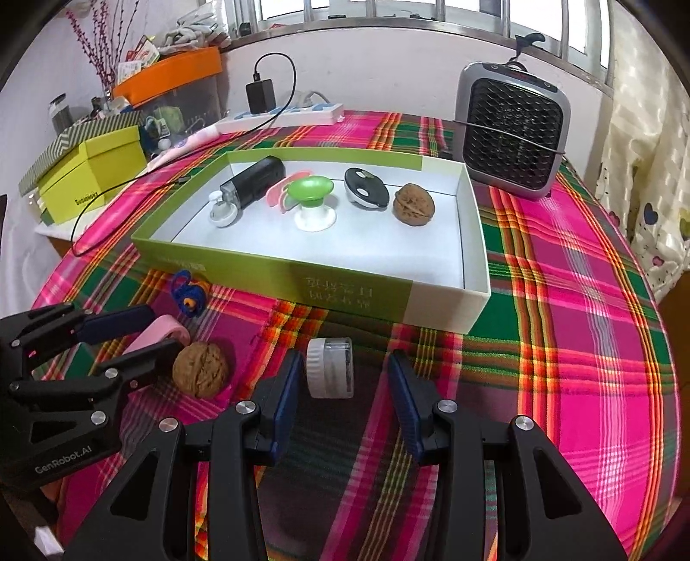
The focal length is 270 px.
1. What's the camera's distance to pixel (x=205, y=475)? (Unit: inches) Digits only.
3.6
2. I want to know how far pixel (x=481, y=237) is from the camera. (Unit: inches) Digits only.
5.1
3. dist pixel (x=221, y=237) to pixel (x=455, y=438)? (Unit: inches) Digits only.
8.2
